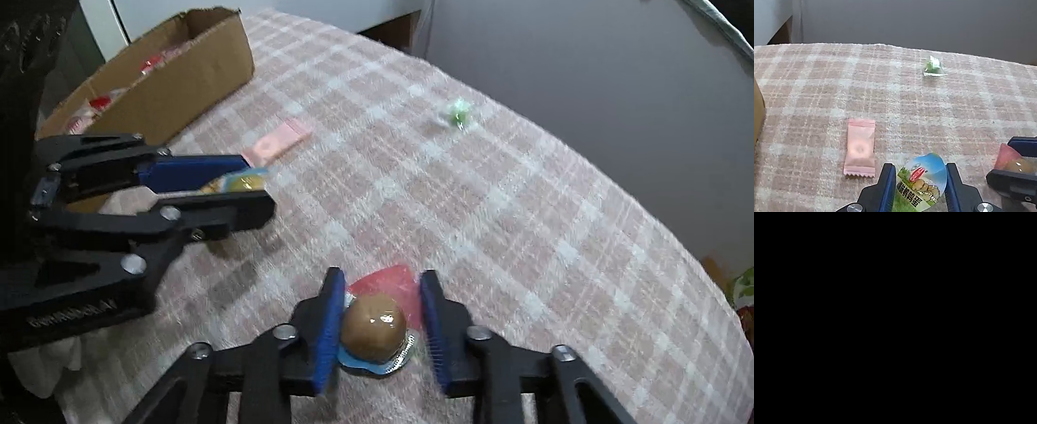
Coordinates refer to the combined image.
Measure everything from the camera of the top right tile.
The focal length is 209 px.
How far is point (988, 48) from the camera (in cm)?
73.8
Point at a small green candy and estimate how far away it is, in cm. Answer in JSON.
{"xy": [933, 66], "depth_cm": 22.4}
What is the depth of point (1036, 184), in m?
0.11
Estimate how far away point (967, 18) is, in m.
0.64
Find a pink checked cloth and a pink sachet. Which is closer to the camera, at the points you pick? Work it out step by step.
Pink checked cloth: pixel (991, 101), depth ≈ 21.2 cm
Pink sachet: pixel (860, 152), depth ≈ 14.4 cm
Depths: 14.4 < 21.2
Answer: pink sachet
